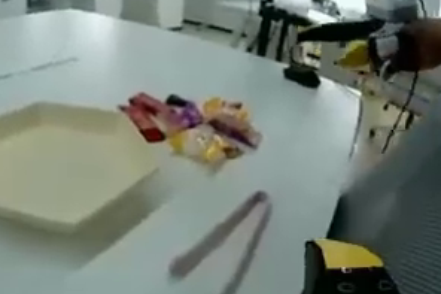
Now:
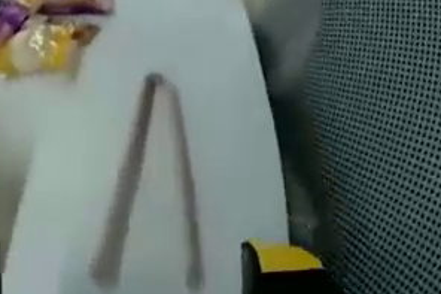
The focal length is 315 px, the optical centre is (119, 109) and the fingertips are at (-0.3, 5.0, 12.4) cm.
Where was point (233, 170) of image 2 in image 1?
[280, 261]
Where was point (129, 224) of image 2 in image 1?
[204, 258]
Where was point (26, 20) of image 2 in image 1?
[199, 123]
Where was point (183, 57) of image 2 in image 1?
[287, 191]
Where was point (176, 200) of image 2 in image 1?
[238, 259]
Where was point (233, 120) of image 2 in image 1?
[296, 236]
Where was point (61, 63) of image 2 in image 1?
[211, 160]
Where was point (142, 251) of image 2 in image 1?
[204, 273]
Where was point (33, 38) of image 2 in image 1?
[201, 136]
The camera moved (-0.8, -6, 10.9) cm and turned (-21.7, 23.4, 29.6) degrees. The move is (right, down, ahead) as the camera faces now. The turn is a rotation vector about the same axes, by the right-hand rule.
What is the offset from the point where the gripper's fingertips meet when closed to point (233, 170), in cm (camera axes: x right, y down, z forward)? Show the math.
In image 1: (280, 261)
Lens distortion: too large to triangulate
Depth by eye ≈ 17.7 cm
Right of the camera ≈ 6.8 cm
Down from the camera ≈ 3.7 cm
From the fingertips = (right, down, depth) - fingertips = (6.8, 3.7, 17.7) - (-0.3, 5.0, 12.4) = (7.1, -1.3, 5.3) cm
Would closing now pinch that exact spot? no
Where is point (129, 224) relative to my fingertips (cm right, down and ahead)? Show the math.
In image 1: (204, 258)
Lens distortion: large, but it mostly cancels out here
Without the rotation = (204, 258) rotated by (21.7, -23.4, -29.6) degrees = (102, 107)
Shift in y = 107 - 224 = -117 px
Pixels from centre = 107 - 109 = -2 px
Depth = (focal length × move down - pixels from centre × move ahead) / shift = (315 × (-6) - (-2) × 10.9) / (-117) = (-1890 - (-21.8)) / (-117) = -1868.2 / (-117) = 16.0 cm
Right of the camera ≈ 0.6 cm
Down from the camera ≈ 6.1 cm
From the fingertips = (right, down, depth) - fingertips = (0.6, 6.1, 16.0) - (-0.3, 5.0, 12.4) = (0.9, 1.1, 3.6) cm
Would closing now pinch that exact spot? no
